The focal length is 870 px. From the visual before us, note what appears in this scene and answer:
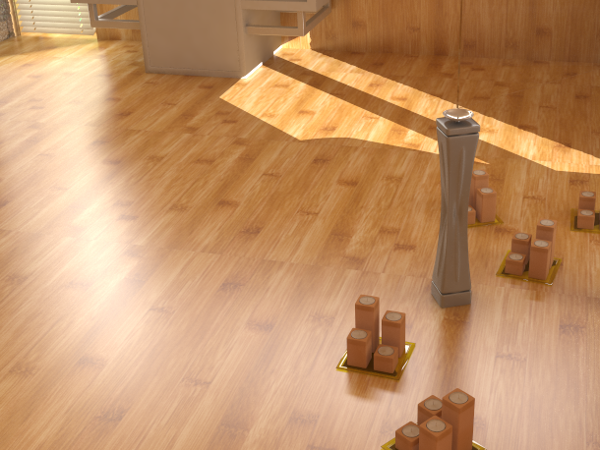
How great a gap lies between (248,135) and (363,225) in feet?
2.75

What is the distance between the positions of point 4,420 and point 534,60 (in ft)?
8.02

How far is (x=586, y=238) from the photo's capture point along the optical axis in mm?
2371

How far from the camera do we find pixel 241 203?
2655 millimetres

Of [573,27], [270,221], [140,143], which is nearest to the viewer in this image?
[270,221]

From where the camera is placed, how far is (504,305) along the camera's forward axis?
2093 mm

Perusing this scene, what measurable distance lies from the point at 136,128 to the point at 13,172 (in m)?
0.52

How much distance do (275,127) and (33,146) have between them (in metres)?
0.88

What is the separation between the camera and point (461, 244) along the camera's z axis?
2035mm

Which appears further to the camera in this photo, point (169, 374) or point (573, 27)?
point (573, 27)

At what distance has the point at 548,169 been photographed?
2792 millimetres

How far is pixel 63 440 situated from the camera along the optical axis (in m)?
1.73

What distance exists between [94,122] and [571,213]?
6.00 feet

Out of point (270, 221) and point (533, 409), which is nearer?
point (533, 409)

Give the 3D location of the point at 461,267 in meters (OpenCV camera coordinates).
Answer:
(0.38, 0.10, 2.06)

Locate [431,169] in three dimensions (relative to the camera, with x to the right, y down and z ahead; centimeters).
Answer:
(43, -18, 283)

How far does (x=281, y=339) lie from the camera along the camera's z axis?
2004 mm

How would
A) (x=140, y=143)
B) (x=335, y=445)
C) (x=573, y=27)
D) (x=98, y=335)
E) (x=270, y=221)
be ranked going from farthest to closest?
(x=573, y=27), (x=140, y=143), (x=270, y=221), (x=98, y=335), (x=335, y=445)

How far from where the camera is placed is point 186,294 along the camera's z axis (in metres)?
2.20

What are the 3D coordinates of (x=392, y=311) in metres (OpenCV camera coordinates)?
(0.20, 0.19, 1.92)

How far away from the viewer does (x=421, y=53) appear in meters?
4.01

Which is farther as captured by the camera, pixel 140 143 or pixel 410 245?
pixel 140 143

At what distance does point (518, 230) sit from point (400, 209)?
0.35m
